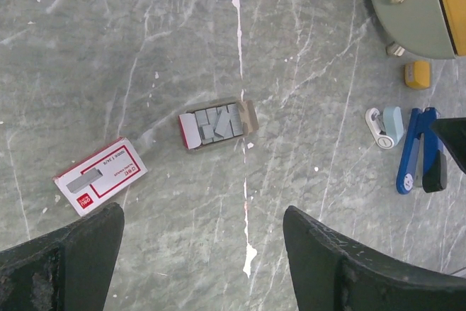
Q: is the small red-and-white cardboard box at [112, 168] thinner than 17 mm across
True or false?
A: false
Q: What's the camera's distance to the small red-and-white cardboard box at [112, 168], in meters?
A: ~0.26 m
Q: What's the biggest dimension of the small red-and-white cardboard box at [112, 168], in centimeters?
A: ~7 cm
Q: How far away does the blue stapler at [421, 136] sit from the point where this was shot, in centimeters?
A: ~51 cm
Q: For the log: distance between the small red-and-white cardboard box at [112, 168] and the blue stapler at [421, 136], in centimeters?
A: ~51 cm
